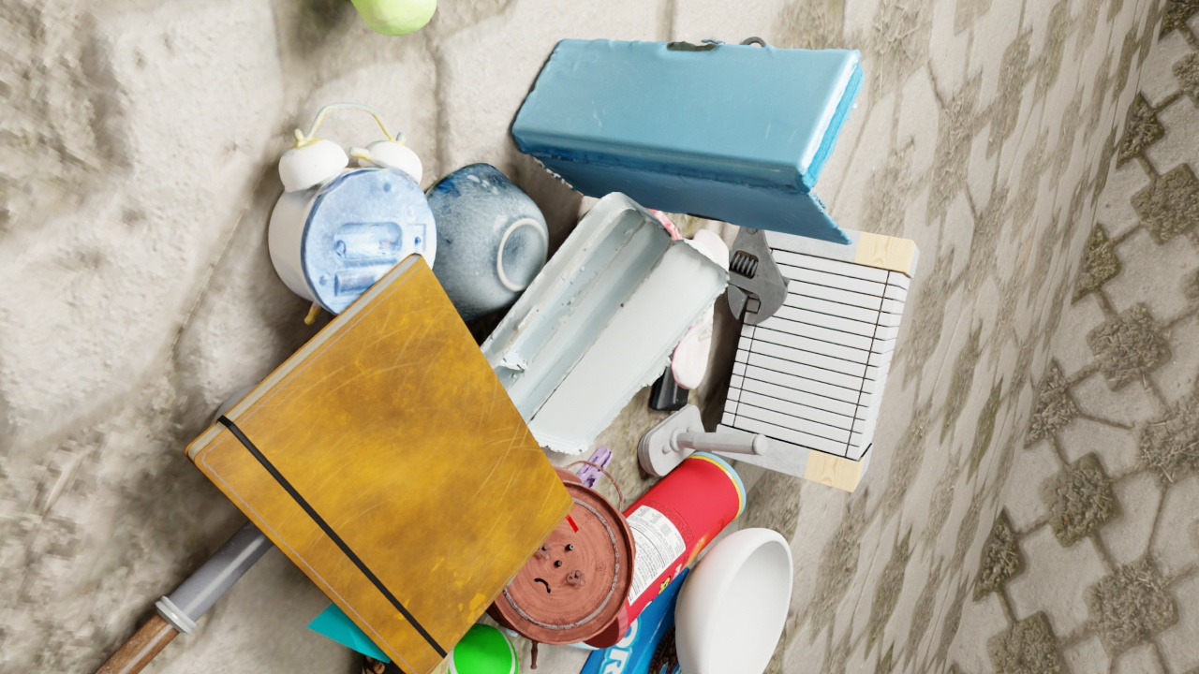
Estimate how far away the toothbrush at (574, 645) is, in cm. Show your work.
Edge pixels: (505, 631), (597, 648)
Real span across the view ≈ 8.5 cm
Span in pixels = sqrt((597 - 505)^2 + (648 - 631)^2) = 94 px
Focal length ≈ 860 px
Distance = focal length * real span / span in pixels = 860 * 8.5 / 94 = 77.8 cm
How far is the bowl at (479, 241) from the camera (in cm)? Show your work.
Edge pixels: (483, 162), (483, 316)
Real span across the view ≈ 10.5 cm
Span in pixels = 316 - 162 = 154 px
Distance = focal length * real span / span in pixels = 860 * 10.5 / 154 = 58.6 cm
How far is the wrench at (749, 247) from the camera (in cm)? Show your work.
Edge pixels: (766, 43), (753, 326)
Real span across the view ≈ 27.4 cm
Span in pixels = sqrt((766 - 753)^2 + (326 - 43)^2) = 283 px
Distance = focal length * real span / span in pixels = 860 * 27.4 / 283 = 83.3 cm
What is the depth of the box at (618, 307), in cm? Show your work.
Edge pixels: (689, 241), (533, 438)
Real span across the view ≈ 18.9 cm
Span in pixels = sqrt((689 - 533)^2 + (438 - 241)^2) = 251 px
Distance = focal length * real span / span in pixels = 860 * 18.9 / 251 = 64.8 cm
